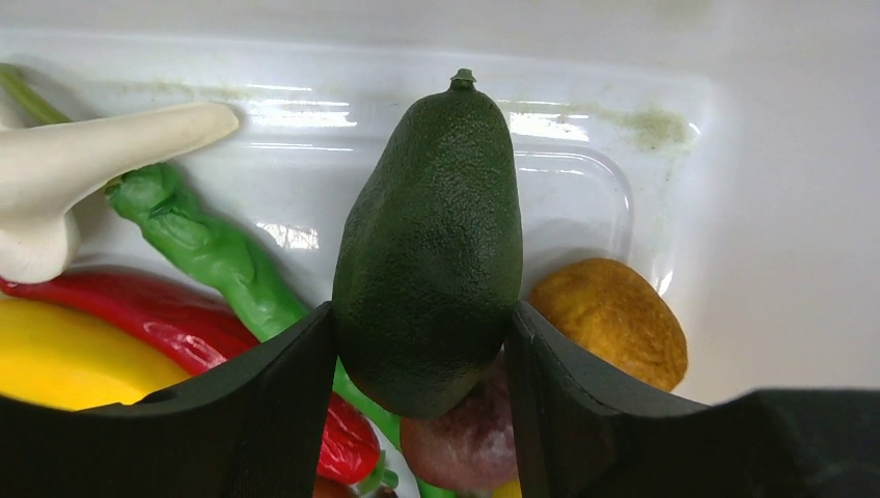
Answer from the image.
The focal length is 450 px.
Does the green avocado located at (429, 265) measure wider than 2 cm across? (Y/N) Y
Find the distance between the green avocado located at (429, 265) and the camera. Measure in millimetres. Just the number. 110
